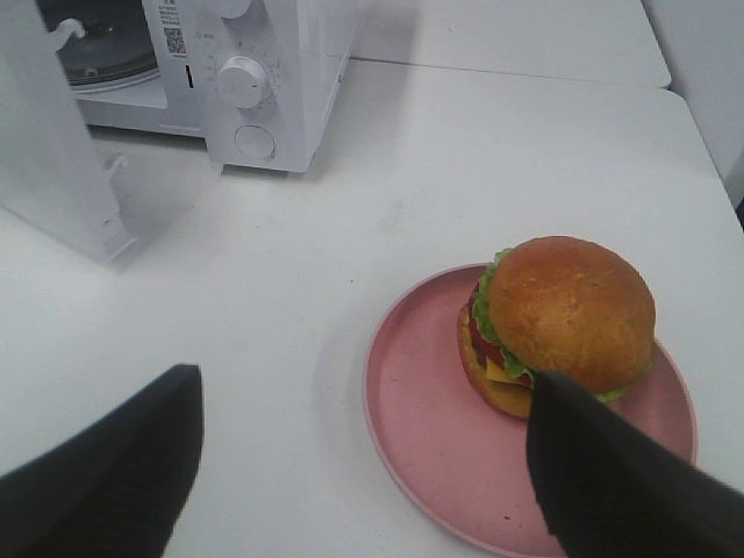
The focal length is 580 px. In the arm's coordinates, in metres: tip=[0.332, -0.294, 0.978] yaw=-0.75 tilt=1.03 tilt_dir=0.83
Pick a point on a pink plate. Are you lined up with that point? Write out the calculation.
Pink plate: at (430, 441)
Spot straight below the gripper: below the picture
Error right in the picture ≈ 0.041 m
Error up in the picture ≈ 0.083 m
Picture right, in the arm's axes = (cos(yaw), sin(yaw)) = (cos(-0.75), sin(-0.75)) = (0.732, -0.682)
Picture up, in the arm's axes = (-sin(yaw), cos(yaw)) = (0.682, 0.732)
Move = error right × picture right + error up × picture up = 0.041 × (0.732, -0.682) + 0.083 × (0.682, 0.732) = (0.087, 0.033) m
New position = tip + move = (0.332, -0.294) + (0.087, 0.033) = (0.419, -0.261) m
Distance to move = √(0.087² + 0.033²) = 0.093 m
Lined up (within 0.02 m)? 0.093 ≥ 0.02, so no
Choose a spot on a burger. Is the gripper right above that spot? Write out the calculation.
Burger: at (558, 326)
Spot straight below the gripper: below the picture
Error right in the picture ≈ 0.103 m
Error up in the picture ≈ 0.112 m
Picture right, in the arm's axes = (cos(yaw), sin(yaw)) = (cos(-0.75), sin(-0.75)) = (0.732, -0.682)
Picture up, in the arm's axes = (-sin(yaw), cos(yaw)) = (0.682, 0.732)
Move = error right × picture right + error up × picture up = 0.103 × (0.732, -0.682) + 0.112 × (0.682, 0.732) = (0.152, 0.012) m
New position = tip + move = (0.332, -0.294) + (0.152, 0.012) = (0.484, -0.282) m
Distance to move = √(0.152² + 0.012²) = 0.152 m
Lined up (within 0.02 m)? 0.152 ≥ 0.02, so no
